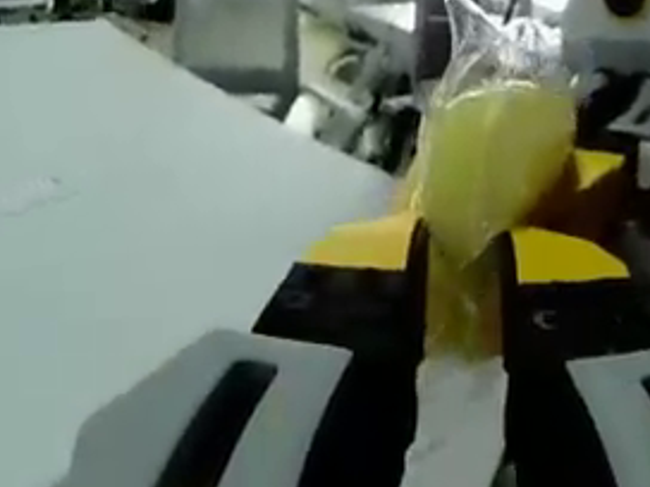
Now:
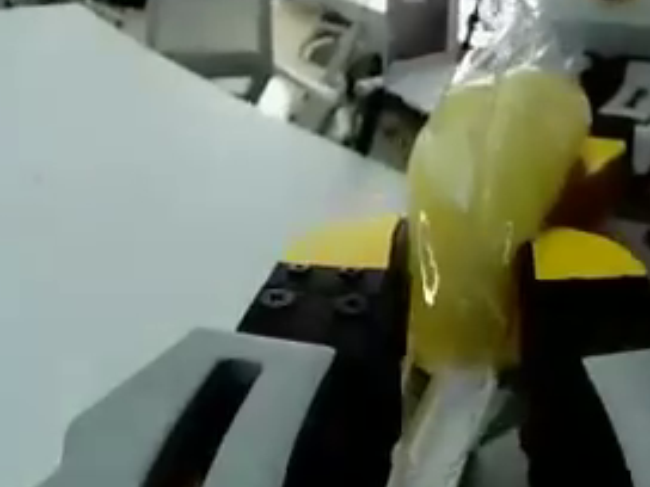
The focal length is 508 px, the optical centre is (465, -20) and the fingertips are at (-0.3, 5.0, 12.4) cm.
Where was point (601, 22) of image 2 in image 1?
[616, 40]
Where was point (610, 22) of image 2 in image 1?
[625, 40]
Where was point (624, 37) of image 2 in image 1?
[638, 54]
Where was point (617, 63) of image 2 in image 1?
[633, 80]
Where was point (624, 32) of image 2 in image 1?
[638, 49]
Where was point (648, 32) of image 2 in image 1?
out of view
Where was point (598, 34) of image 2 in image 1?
[613, 52]
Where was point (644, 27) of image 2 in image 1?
out of view
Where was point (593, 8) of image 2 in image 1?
[609, 26]
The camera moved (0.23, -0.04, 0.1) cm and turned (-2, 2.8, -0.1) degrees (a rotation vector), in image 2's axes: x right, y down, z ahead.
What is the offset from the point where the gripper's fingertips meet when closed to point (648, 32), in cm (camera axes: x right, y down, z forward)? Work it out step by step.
In image 1: out of view, so can't triangulate
Estimated depth ~ 26.0 cm
Right of the camera ~ 9.9 cm
Down from the camera ~ 2.8 cm
From the fingertips = (right, down, depth) - fingertips = (9.9, 2.8, 26.0) - (-0.3, 5.0, 12.4) = (10.2, -2.2, 13.6) cm
Would closing now pinch that exact spot? no
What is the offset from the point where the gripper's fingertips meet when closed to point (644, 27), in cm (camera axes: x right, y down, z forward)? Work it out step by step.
In image 1: out of view, so can't triangulate
Estimated depth ~ 26.0 cm
Right of the camera ~ 9.6 cm
Down from the camera ~ 2.5 cm
From the fingertips = (right, down, depth) - fingertips = (9.6, 2.5, 26.0) - (-0.3, 5.0, 12.4) = (9.9, -2.5, 13.6) cm
Would closing now pinch that exact spot? no
